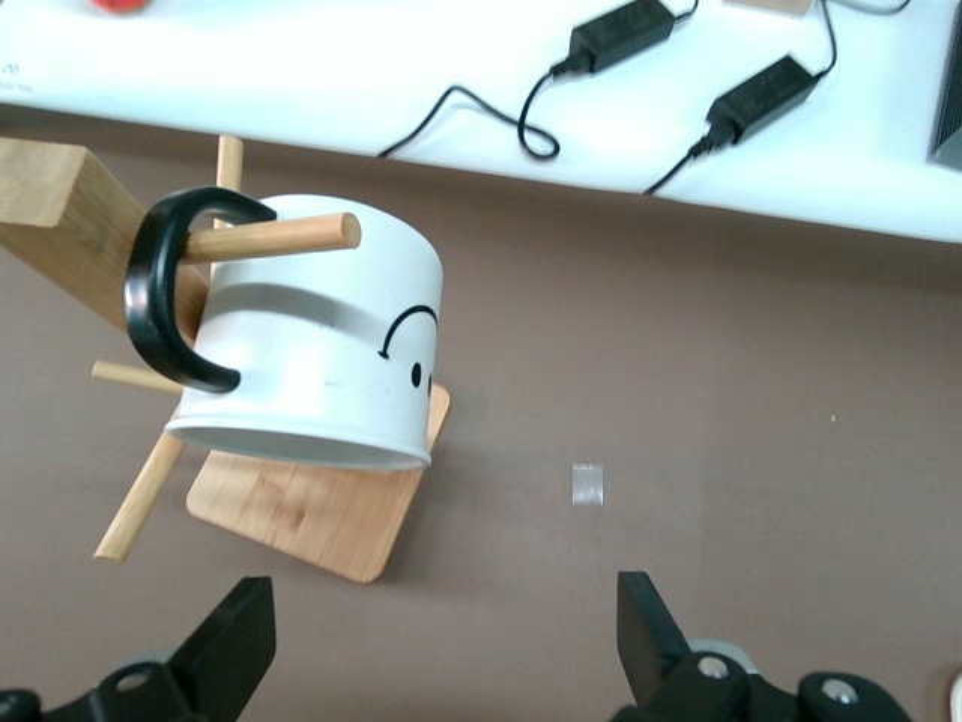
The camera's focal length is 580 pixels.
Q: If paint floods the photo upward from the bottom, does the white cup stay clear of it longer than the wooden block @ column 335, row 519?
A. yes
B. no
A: A. yes
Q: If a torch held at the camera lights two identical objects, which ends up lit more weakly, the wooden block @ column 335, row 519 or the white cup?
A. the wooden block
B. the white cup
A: A. the wooden block
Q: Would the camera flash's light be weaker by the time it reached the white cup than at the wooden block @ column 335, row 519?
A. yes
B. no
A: B. no
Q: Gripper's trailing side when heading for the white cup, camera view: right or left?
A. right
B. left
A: A. right
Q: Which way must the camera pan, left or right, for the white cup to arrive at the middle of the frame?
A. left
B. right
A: A. left
